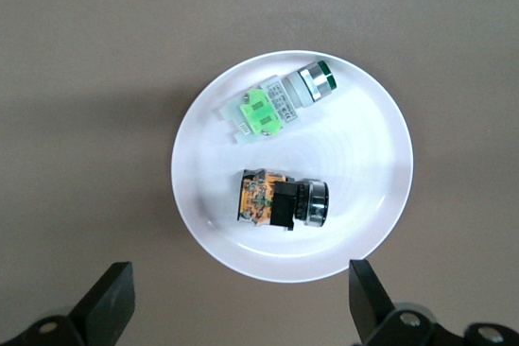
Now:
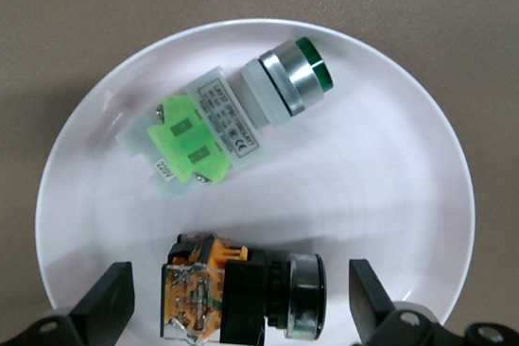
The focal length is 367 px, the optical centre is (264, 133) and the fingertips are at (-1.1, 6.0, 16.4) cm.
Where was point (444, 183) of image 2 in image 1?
[397, 147]
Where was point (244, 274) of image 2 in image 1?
[285, 187]
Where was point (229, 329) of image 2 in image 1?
[275, 217]
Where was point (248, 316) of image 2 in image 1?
[286, 210]
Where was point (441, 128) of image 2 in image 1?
[396, 115]
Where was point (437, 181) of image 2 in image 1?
[393, 146]
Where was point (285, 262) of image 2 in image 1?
[306, 185]
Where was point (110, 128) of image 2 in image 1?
[211, 106]
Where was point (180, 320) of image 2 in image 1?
[248, 212]
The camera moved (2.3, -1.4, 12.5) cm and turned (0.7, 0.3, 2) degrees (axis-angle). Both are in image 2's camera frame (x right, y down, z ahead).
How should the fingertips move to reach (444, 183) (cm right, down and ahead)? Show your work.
In image 1: (397, 147)
Lens distortion: small
Corrected for the turn = (397, 147) rotated by (-0.7, -0.3, -2) degrees = (395, 147)
Parallax in x = 395 − 444 = -49 px
Pixels from centre = 395 − 264 = 131 px
Depth = (focal length × move right − pixels from centre × move ahead) / parallax = (367 × 2.3 − 131 × 12.5) / (-49) = (844.1 − 1637.5) / (-49) = -793.4 / (-49) = 16.2 cm
Right of the camera = (x − centre x) × depth / focal length = (444 − 264) × 16.2 / 367 = 7.9 cm
Down from the camera = (y − centre y) × depth / focal length = (183 − 133) × 16.2 / 367 = 2.2 cm
Offset = (right, down, depth) − fingertips = (7.9, 2.2, 16.2) − (-1.1, 6.0, 16.4) = (9.0, -3.8, -0.2) cm
Is that point where the fingertips would close? no
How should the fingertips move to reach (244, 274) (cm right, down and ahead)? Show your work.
In image 1: (285, 187)
Lens distortion: small
Corrected for the turn = (285, 187) rotated by (-0.7, -0.3, -2) degrees = (285, 191)
Parallax in y = 191 − 274 = -83 px
Pixels from centre = 191 − 133 = 58 px
Depth = (focal length × move down − pixels from centre × move ahead) / parallax = (367 × (-1.4) − 58 × 12.5) / (-83) = (-513.8 − 725) / (-83) = -1238.8 / (-83) = 14.9 cm
Right of the camera = (x − centre x) × depth / focal length = (244 − 264) × 14.9 / 367 = -0.8 cm
Down from the camera = (y − centre y) × depth / focal length = (274 − 133) × 14.9 / 367 = 5.7 cm
Offset = (right, down, depth) − fingertips = (-0.8, 5.7, 14.9) − (-1.1, 6.0, 16.4) = (0.3, -0.3, -1.5) cm
Is that point where the fingertips would close? yes
